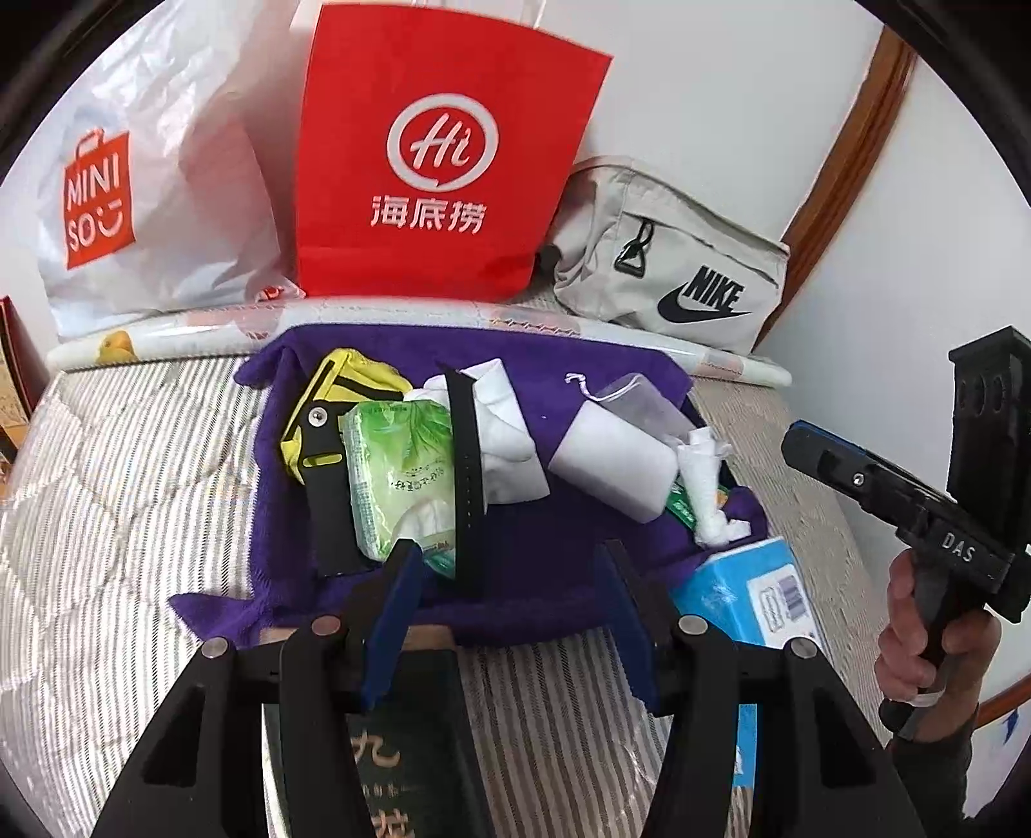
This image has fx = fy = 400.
Operator: Suppose I mirror this picture across its vertical axis. Would the blue tissue pack then appear on the left or right?
Robot: left
Operator: Viewing this image upside down (turned, not mirrored), which side of the paper roll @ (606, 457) is the green packet @ (399, 443) on, right or left?
Robot: right
Operator: Suppose the image is a map with north at the bottom. Is the green packet @ (399, 443) north of the blue tissue pack?
Robot: no
Operator: Would sliding the paper roll a little leftward in the image bring it nearer to the green packet @ (399, 443)?
Robot: yes
Operator: Which has less clearance from the photo's bottom edge, the paper roll or the blue tissue pack?
Robot: the blue tissue pack
